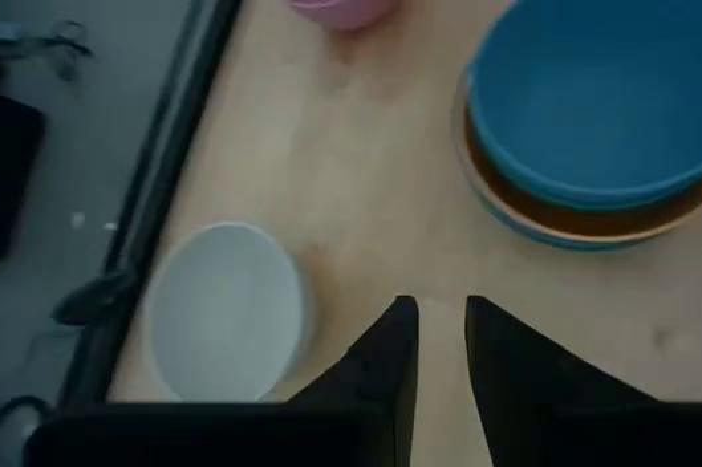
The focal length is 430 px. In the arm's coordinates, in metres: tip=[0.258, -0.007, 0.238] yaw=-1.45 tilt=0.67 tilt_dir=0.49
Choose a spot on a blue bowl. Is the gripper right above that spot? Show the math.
Blue bowl: pixel (620, 85)
Where the gripper would land: (505, 347)
Offset right in the image ≈ 0.081 m
Offset up in the image ≈ 0.146 m
Image right, in the arm's axes = (cos(yaw), sin(yaw)) = (cos(-1.45), sin(-1.45)) = (0.121, -0.993)
Image up, in the arm's axes = (-sin(yaw), cos(yaw)) = (0.993, 0.121)
Move = offset right * image right + offset up * image up = 0.081 * (0.121, -0.993) + 0.146 * (0.993, 0.121) = (0.155, -0.063) m
New position = tip + move = (0.258, -0.007) + (0.155, -0.063) = (0.413, -0.070) m
Length of the move = sqrt(0.155^2 + (-0.063)^2) = 0.167 m
Lined up (within 0.02 m)? 0.167 >= 0.02, so no
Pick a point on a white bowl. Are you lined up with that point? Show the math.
White bowl: pixel (227, 319)
Where the gripper would land: (505, 347)
Offset right in the image ≈ -0.265 m
Offset up in the image ≈ 0.028 m
Image right, in the arm's axes = (cos(yaw), sin(yaw)) = (cos(-1.45), sin(-1.45)) = (0.121, -0.993)
Image up, in the arm's axes = (-sin(yaw), cos(yaw)) = (0.993, 0.121)
Move = offset right * image right + offset up * image up = -0.265 * (0.121, -0.993) + 0.028 * (0.993, 0.121) = (-0.004, 0.267) m
New position = tip + move = (0.258, -0.007) + (-0.004, 0.267) = (0.254, 0.260) m
Length of the move = sqrt((-0.004)^2 + 0.267^2) = 0.267 m
Lined up (within 0.02 m)? 0.267 >= 0.02, so no
